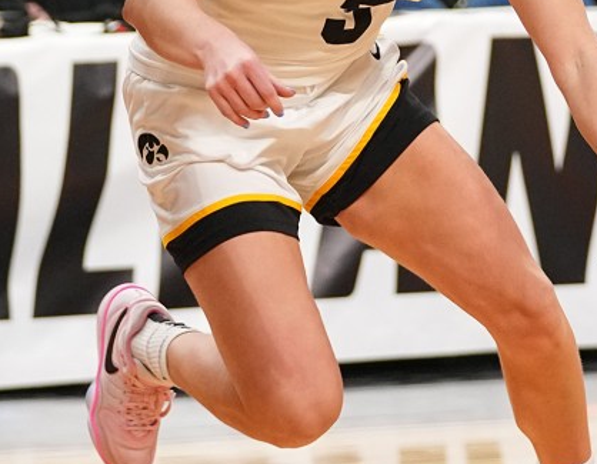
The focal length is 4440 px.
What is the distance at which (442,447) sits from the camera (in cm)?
1125

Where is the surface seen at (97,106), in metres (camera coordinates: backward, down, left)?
(-13.06, -0.37, 0.59)

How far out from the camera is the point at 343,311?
13.4 meters

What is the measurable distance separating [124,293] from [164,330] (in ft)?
0.87

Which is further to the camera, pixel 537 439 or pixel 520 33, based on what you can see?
pixel 520 33

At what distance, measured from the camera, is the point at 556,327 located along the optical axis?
8211 mm

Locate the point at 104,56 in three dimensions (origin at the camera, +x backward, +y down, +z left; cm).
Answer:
(-1304, -52, 57)

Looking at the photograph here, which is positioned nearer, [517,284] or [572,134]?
[517,284]

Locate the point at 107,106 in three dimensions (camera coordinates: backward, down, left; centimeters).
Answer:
(-1307, -37, 56)

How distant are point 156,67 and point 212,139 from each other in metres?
0.22

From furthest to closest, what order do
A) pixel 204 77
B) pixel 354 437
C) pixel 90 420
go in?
pixel 354 437
pixel 90 420
pixel 204 77

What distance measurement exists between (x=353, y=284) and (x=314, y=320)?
532cm

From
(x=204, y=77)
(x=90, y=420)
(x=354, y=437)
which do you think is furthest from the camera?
(x=354, y=437)

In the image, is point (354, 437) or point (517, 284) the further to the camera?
point (354, 437)

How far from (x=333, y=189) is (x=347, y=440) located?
334 cm

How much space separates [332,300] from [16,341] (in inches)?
38.4

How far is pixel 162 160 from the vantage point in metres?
8.33

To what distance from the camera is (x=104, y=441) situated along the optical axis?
30.0ft

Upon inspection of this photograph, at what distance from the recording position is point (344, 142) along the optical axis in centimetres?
825

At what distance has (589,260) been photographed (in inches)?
533

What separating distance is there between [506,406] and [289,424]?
451cm

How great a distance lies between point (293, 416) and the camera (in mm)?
7896

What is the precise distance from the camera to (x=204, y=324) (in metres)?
13.2
